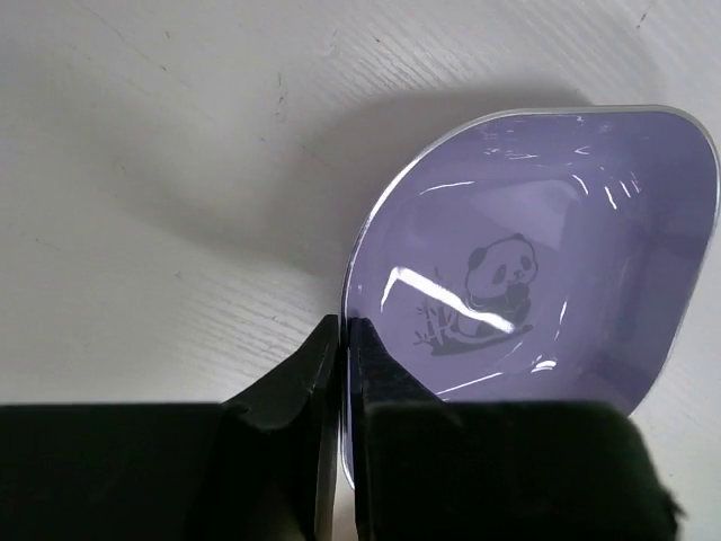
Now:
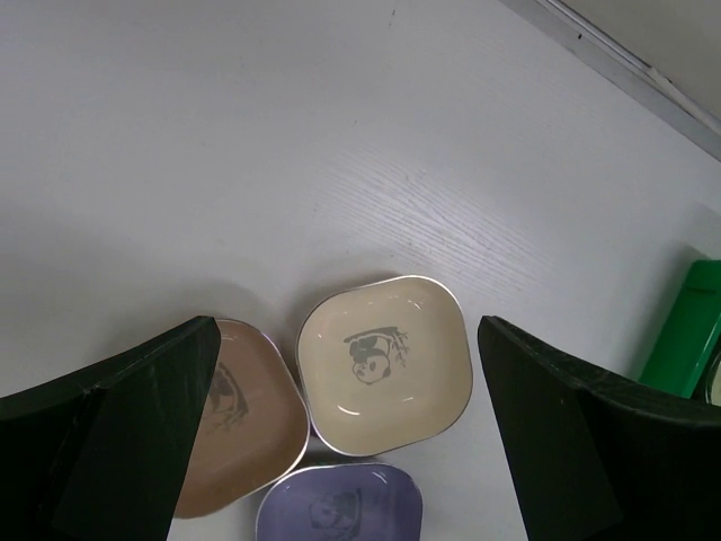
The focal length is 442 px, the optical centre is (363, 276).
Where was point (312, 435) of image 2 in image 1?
out of view
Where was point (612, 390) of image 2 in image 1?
on the gripper
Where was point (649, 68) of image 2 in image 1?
out of view
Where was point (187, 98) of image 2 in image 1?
[134, 178]
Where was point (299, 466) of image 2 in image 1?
out of view
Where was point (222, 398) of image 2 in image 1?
out of view
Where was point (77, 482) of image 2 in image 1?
on the gripper
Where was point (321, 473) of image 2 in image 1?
out of view
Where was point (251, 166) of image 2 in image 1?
[278, 322]
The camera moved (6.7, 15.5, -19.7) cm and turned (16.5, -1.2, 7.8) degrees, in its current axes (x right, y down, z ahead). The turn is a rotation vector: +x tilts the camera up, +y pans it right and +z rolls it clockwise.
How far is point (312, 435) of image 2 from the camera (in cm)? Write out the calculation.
In image 1: out of view, so can't triangulate
Depth ≈ 38.6 cm
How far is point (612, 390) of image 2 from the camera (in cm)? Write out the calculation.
In image 1: it moves with the camera, so can't triangulate
Depth ≈ 8.3 cm
